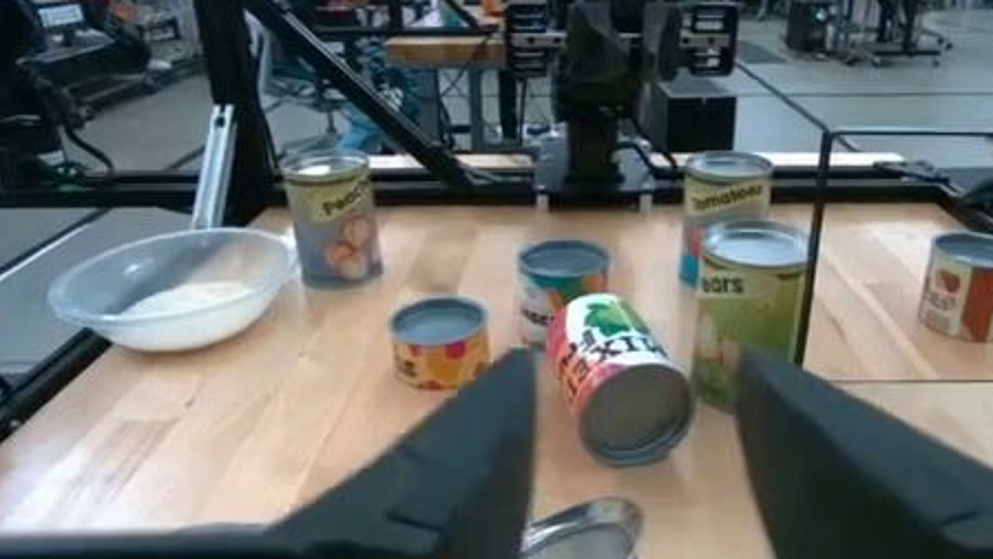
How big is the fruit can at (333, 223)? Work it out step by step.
True size ≈ 10.8 cm
Edge pixels: (323, 153), (342, 286)
Size in pixels = √((342 - 323)² + (286 - 153)²) = 134 px
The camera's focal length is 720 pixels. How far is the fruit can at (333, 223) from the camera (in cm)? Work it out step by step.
Distance = focal length · true size / size in pixels = 720 · 10.8 / 134 = 58.0 cm
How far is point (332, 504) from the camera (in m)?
0.06
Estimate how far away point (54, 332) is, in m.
2.04
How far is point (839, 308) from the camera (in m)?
0.55
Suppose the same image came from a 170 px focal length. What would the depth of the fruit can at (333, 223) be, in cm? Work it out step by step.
Distance = focal length · true size / size in pixels = 170 · 10.8 / 134 = 13.7 cm
